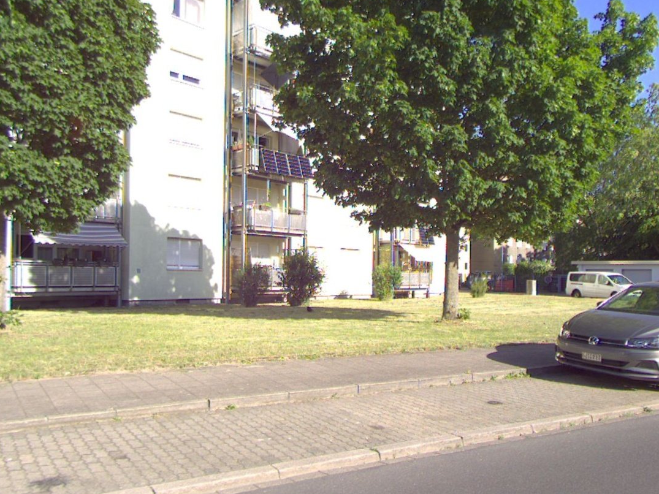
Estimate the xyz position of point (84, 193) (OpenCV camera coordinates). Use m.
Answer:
(-5.08, -1.07, 12.28)

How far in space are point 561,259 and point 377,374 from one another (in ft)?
207

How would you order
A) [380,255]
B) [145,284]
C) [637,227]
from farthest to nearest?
1. [637,227]
2. [380,255]
3. [145,284]

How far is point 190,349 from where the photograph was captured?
9.38 metres

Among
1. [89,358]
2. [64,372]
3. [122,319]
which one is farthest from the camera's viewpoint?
[122,319]

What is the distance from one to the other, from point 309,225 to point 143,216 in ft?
35.3

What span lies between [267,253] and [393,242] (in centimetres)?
1099

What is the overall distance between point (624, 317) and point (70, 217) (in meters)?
9.90

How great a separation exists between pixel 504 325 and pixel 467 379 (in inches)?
246

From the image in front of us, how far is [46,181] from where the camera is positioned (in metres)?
10.5

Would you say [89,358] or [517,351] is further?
[517,351]

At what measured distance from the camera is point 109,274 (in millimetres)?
24664

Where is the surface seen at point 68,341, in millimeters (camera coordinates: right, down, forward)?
(-4629, 1601, 10430)

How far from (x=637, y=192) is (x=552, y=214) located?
44.4 m

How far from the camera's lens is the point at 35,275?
22349 millimetres

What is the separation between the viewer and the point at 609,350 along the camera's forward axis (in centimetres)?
854

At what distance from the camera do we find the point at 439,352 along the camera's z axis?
10.5m

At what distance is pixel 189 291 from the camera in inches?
1091

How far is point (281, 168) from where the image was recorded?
97.2 feet

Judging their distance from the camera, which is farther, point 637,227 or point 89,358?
point 637,227

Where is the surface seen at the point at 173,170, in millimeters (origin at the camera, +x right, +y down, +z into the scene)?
(-7123, -3342, 27216)

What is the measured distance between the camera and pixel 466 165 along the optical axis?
12.8 meters

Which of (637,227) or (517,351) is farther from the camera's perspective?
(637,227)
